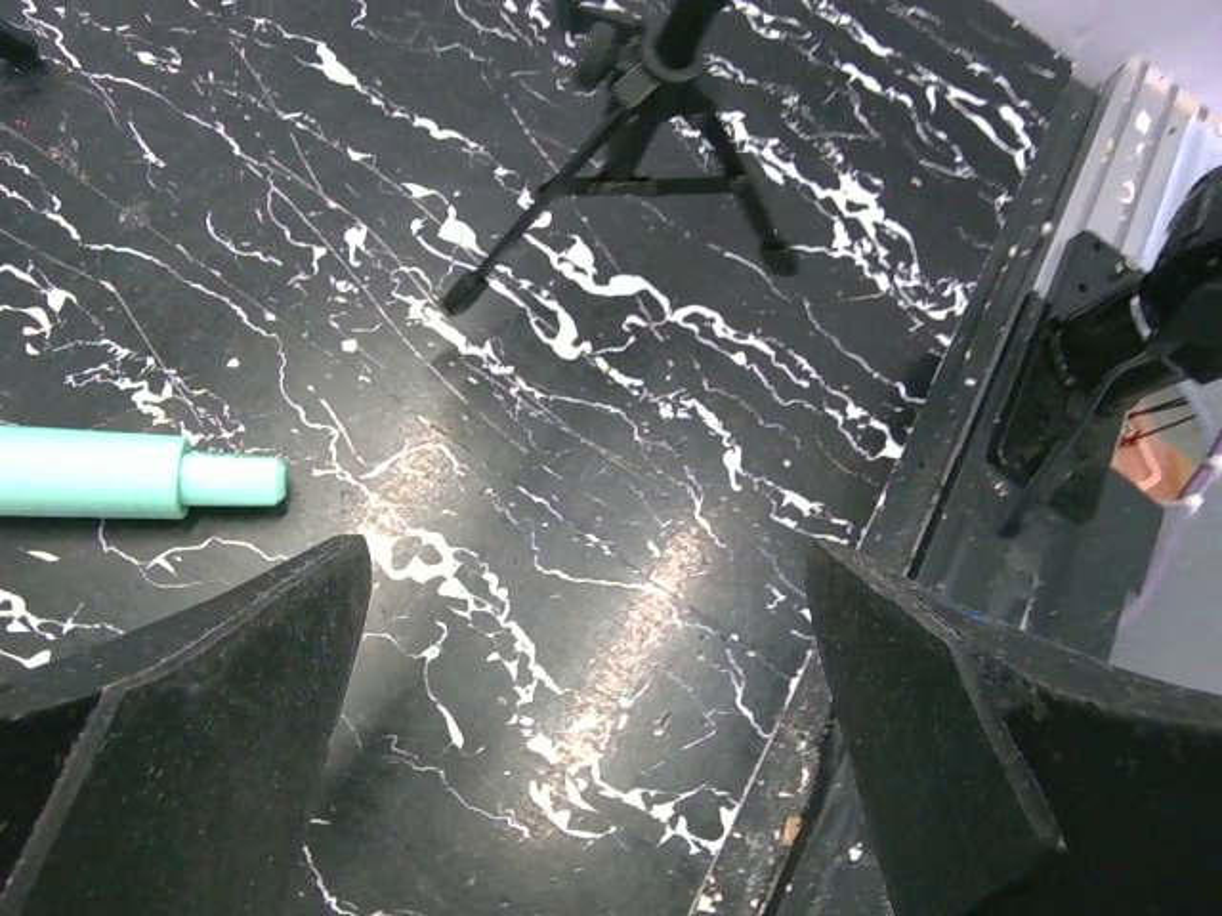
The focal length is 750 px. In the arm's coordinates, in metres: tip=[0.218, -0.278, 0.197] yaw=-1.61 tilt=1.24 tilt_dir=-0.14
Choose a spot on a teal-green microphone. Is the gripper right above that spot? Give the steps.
Teal-green microphone: pixel (58, 472)
Where the gripper would land: (472, 649)
Offset right in the picture ≈ -0.153 m
Offset up in the picture ≈ 0.052 m
Picture right, in the arm's axes = (cos(yaw), sin(yaw)) = (cos(-1.61), sin(-1.61)) = (-0.039, -0.999)
Picture up, in the arm's axes = (-sin(yaw), cos(yaw)) = (0.999, -0.039)
Move = offset right * picture right + offset up * picture up = -0.153 * (-0.039, -0.999) + 0.052 * (0.999, -0.039) = (0.058, 0.151) m
Goal = tip + move = (0.218, -0.278) + (0.058, 0.151) = (0.276, -0.127) m
Distance to move = sqrt(0.058^2 + 0.151^2) = 0.162 m
Lined up (within 0.02 m)? 0.162 >= 0.02, so no
